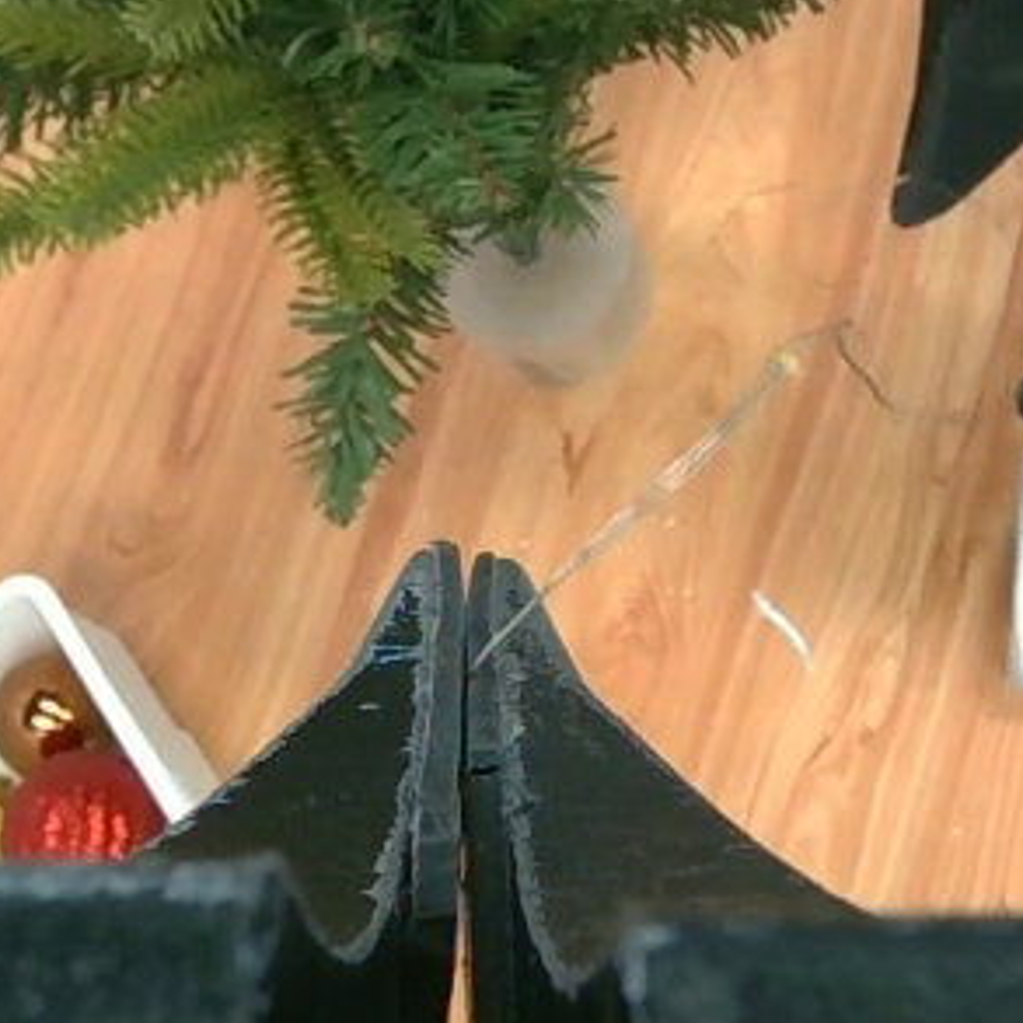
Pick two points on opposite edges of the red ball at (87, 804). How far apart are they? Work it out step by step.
Actual size ~ 4.9 cm
Opposite edges: (8, 804), (155, 804)
Size in pixels = 155 - 8 = 147 px
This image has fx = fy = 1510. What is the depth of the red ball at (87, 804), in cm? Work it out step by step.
Depth = focal length * actual size / size in pixels = 1510 * 4.9 / 147 = 50.3 cm
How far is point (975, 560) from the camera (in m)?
0.518
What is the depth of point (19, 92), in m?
0.329
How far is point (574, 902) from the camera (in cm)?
7.0
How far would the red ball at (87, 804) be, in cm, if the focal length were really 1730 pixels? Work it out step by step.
Depth = focal length * actual size / size in pixels = 1730 * 4.9 / 147 = 57.7 cm
